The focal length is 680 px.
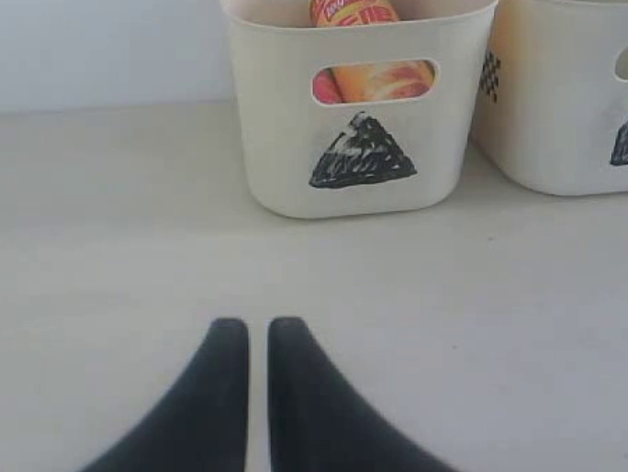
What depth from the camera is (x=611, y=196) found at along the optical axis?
1.679 feet

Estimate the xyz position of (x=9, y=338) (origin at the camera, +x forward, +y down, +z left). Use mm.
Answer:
(386, 59, 175)

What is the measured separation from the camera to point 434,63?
417mm

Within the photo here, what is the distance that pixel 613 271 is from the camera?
441mm

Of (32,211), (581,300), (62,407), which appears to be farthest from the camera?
(32,211)

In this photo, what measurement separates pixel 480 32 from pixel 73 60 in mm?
393

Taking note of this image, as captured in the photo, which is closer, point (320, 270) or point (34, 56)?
point (320, 270)

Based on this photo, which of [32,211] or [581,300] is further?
[32,211]

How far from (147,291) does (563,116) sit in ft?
0.960

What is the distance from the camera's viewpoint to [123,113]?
0.654 metres

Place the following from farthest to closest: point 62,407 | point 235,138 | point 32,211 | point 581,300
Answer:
point 235,138, point 32,211, point 581,300, point 62,407

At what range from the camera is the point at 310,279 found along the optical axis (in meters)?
0.433

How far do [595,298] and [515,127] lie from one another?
0.136m

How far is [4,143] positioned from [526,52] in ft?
1.450

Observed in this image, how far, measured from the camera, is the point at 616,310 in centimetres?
41.2

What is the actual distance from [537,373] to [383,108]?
176mm

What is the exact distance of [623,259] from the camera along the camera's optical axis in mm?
452

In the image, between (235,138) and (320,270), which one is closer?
(320,270)

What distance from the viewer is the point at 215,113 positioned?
0.650m

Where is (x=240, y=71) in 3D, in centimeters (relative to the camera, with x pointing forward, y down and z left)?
(43.2, -10.5, 4.7)

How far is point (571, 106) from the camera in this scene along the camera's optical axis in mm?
458

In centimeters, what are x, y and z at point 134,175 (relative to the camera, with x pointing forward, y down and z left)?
(54.8, -4.9, 14.6)

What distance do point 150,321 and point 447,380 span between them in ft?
0.555
